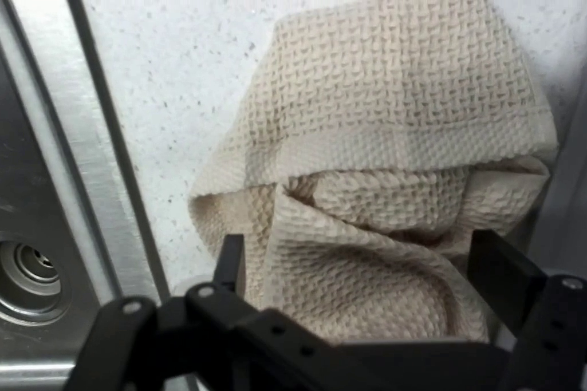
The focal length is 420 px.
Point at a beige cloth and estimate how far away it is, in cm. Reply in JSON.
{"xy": [373, 162], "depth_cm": 16.6}
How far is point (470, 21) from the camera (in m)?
0.165
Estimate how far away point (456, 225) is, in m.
0.193
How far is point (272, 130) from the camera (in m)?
0.182
